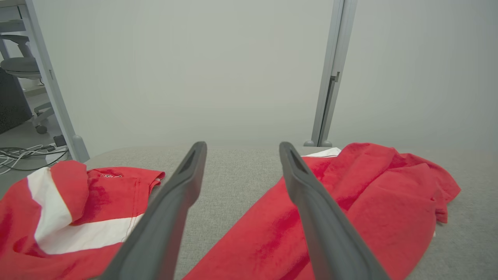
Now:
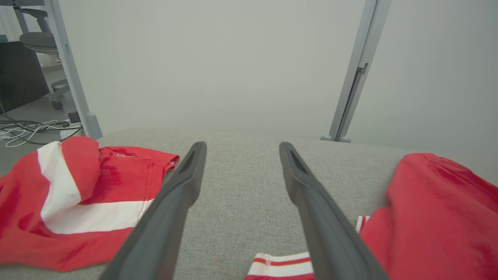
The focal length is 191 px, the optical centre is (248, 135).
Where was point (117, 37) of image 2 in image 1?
[100, 61]
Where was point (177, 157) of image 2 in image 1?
[163, 173]
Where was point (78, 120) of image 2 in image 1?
[64, 144]
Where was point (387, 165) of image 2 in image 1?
hidden
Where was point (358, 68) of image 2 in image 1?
[332, 77]
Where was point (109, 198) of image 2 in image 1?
[99, 217]
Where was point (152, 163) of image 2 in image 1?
[138, 181]
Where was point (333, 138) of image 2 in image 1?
[315, 143]
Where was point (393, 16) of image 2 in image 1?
[358, 28]
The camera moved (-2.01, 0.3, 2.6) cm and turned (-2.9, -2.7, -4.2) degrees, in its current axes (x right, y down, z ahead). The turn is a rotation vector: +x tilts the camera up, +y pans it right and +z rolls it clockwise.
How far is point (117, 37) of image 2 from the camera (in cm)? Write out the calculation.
Same point in image 1: (100, 61)
Lens distortion: too large to triangulate
Estimated depth ≈ 62.5 cm
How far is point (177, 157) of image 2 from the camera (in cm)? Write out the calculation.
Same point in image 1: (163, 173)
Lens distortion: small
Corrected for the turn = (163, 173) rotated by (2.9, 2.7, 4.2) degrees = (172, 157)
Parallax in x = 172 - 177 = -5 px, too small to triangulate
Estimated depth ≈ 30.9 cm
